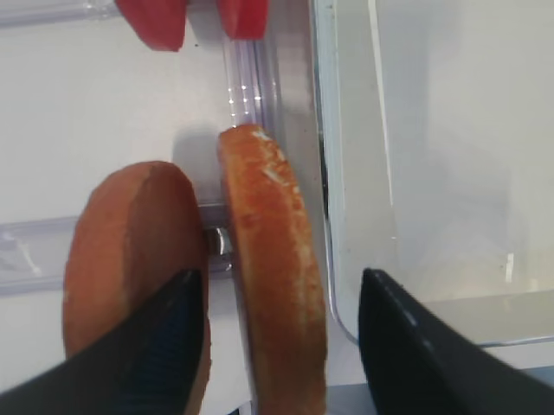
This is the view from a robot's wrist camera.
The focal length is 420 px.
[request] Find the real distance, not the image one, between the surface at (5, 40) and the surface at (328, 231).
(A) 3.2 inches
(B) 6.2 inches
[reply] B
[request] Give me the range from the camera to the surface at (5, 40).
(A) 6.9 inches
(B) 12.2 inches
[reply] A
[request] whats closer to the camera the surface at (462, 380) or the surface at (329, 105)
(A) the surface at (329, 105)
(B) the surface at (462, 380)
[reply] B
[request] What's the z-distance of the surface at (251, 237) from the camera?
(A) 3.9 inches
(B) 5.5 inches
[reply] A
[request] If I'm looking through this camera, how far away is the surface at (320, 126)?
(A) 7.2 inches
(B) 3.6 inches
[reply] A
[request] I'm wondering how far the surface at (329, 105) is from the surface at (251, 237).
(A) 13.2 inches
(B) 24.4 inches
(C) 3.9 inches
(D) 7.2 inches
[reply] C
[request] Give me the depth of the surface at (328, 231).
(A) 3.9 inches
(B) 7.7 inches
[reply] B
